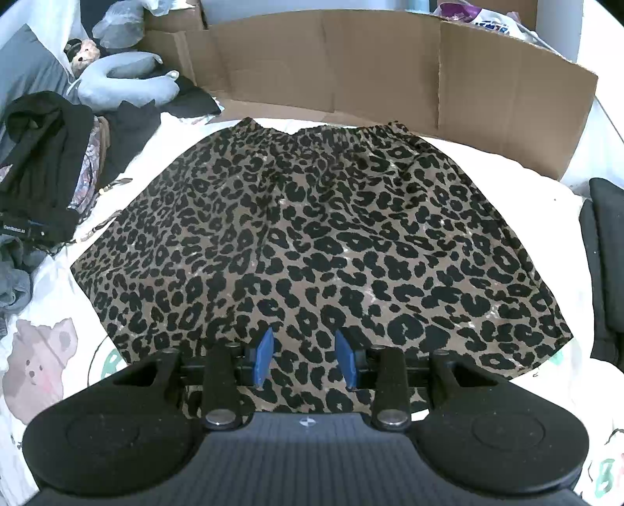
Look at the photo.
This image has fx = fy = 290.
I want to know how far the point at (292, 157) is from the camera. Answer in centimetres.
~38.7 centimetres.
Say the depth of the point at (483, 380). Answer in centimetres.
~6.7 centimetres.
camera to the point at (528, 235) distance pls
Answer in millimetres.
~289 millimetres.
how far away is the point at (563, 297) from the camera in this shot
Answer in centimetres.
~23.4 centimetres.
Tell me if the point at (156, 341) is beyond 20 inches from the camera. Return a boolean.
False
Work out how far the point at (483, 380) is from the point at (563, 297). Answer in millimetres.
~287 millimetres.
